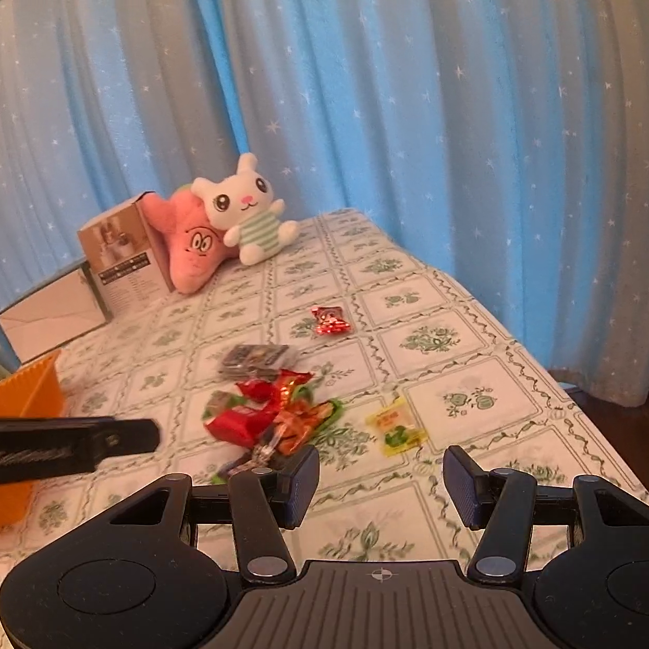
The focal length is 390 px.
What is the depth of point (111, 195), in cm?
79.4
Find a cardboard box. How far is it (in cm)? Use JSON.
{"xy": [125, 253], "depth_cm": 55.9}
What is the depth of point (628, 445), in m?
1.031
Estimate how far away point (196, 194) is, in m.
0.577
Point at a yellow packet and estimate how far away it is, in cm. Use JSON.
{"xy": [395, 422], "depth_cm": 28.3}
